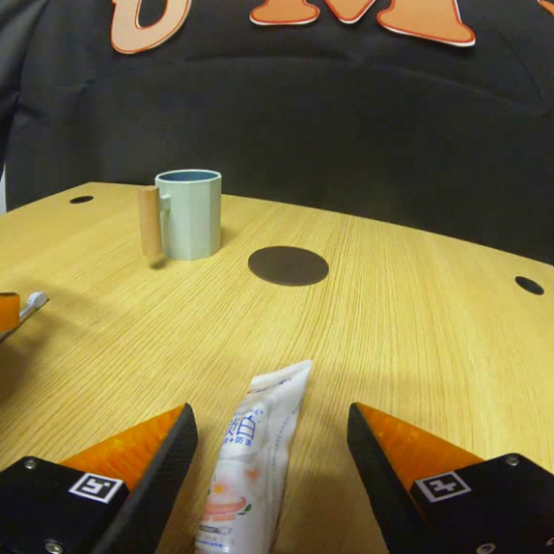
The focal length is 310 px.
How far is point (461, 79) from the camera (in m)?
0.289
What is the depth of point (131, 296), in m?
0.270
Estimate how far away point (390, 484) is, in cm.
7.4
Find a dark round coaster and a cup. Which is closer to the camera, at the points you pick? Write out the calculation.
Dark round coaster: at (281, 264), depth: about 33.8 cm
Cup: at (178, 205), depth: about 29.9 cm
Comparison: 29.9 < 33.8
Answer: cup
